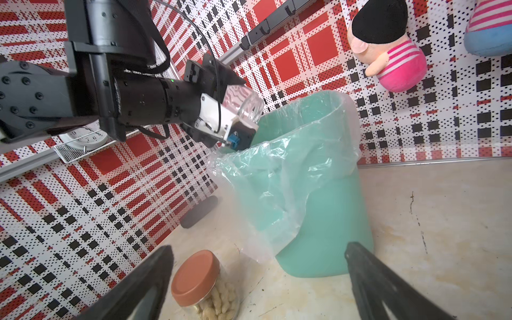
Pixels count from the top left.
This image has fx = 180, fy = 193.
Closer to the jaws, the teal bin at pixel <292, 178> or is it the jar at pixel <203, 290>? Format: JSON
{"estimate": "teal bin"}
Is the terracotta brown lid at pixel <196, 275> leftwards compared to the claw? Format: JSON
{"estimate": true}
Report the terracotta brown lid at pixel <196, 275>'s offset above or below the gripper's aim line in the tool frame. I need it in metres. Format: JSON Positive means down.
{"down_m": 0.211}
